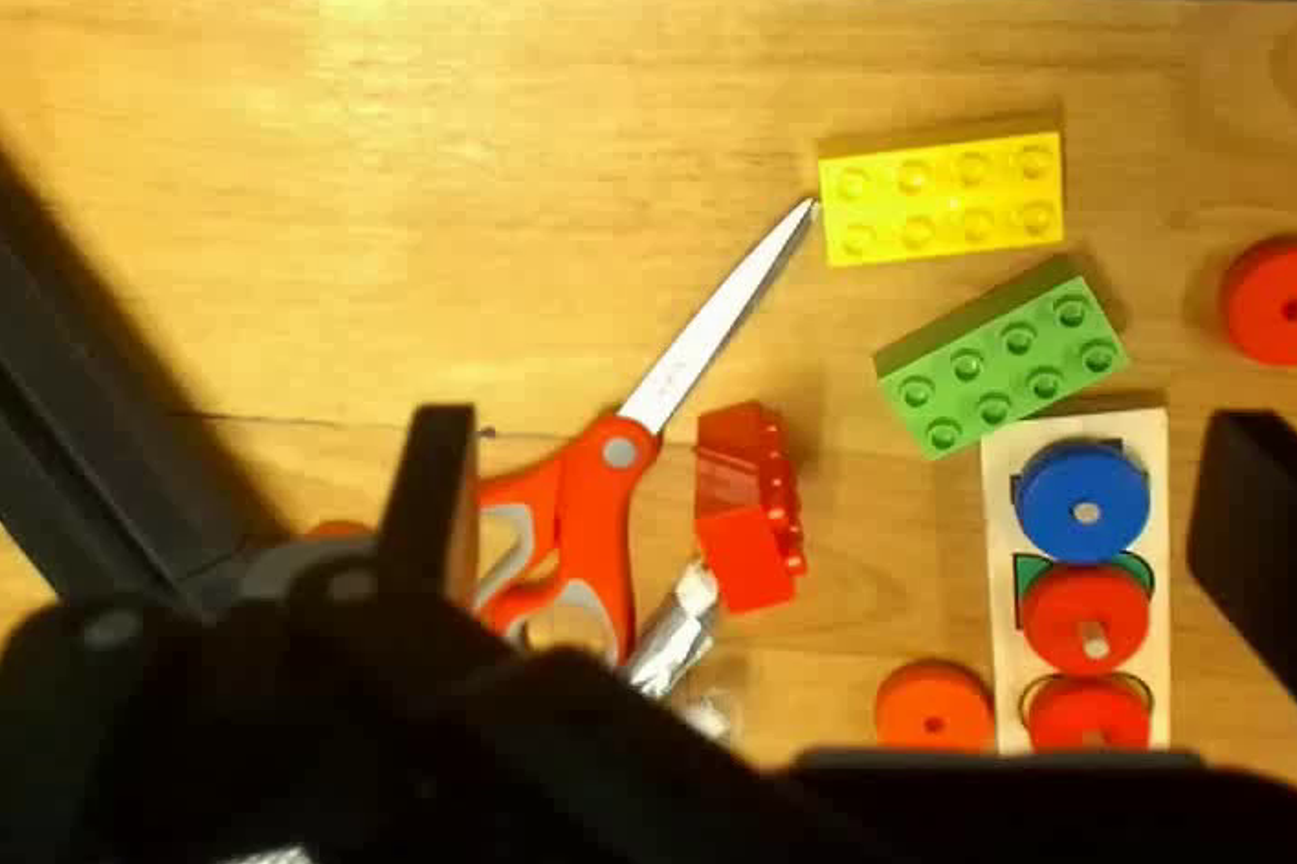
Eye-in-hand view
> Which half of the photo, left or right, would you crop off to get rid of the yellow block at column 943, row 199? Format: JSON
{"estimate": "right"}
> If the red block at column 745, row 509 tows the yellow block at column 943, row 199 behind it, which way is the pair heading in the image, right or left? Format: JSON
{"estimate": "left"}
